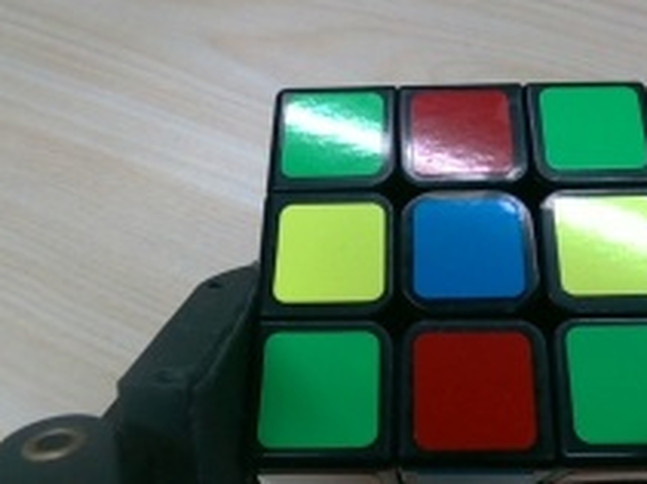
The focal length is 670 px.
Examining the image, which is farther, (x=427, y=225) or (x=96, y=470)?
(x=427, y=225)

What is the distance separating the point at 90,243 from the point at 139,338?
34 mm

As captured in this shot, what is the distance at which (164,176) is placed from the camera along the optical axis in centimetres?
20.5

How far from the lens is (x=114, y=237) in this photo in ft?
0.646

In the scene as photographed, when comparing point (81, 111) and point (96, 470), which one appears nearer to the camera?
point (96, 470)

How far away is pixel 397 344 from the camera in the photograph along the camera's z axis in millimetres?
83

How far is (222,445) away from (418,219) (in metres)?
0.038

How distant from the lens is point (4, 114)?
0.224 meters

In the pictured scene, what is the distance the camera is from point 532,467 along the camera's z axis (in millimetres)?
74

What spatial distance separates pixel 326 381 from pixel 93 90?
0.569ft

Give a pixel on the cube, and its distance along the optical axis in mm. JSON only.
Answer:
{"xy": [476, 274], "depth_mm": 84}

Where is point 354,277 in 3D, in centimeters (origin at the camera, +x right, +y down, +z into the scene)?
(0.4, 0.5, 8.7)

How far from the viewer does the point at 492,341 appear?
80 mm

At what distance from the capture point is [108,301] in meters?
0.187

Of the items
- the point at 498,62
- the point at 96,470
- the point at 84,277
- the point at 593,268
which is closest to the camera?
the point at 96,470

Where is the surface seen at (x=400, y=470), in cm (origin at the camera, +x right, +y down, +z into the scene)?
(0.9, 2.7, 7.6)

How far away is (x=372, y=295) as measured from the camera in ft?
0.280
